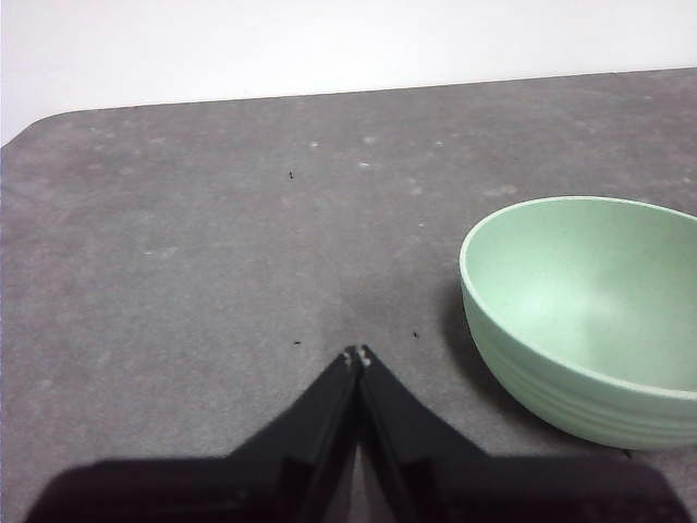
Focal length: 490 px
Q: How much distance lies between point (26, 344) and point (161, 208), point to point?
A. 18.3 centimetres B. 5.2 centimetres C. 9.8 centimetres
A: A
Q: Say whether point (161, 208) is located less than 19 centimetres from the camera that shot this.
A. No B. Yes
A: A
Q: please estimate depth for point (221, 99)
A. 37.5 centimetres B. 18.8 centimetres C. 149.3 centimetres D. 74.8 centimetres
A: D
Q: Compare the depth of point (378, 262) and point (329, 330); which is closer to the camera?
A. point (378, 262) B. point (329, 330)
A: B
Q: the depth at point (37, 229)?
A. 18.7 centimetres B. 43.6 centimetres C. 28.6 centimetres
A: B
